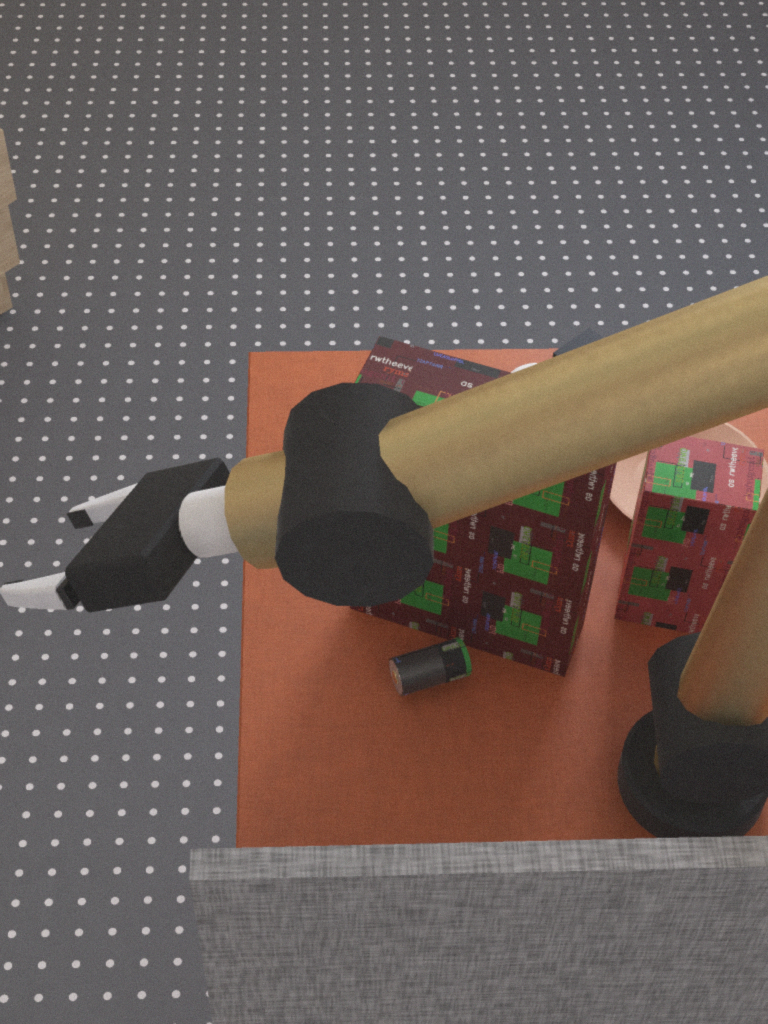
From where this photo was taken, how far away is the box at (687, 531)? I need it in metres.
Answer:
1.25 m
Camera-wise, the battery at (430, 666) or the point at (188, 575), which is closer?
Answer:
the battery at (430, 666)
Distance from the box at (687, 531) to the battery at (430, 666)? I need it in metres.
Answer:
0.23 m
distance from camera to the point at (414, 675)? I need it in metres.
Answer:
1.28 m
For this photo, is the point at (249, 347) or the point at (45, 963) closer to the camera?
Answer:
the point at (45, 963)
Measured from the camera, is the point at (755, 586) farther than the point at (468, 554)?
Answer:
no
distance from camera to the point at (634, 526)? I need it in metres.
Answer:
1.28 m
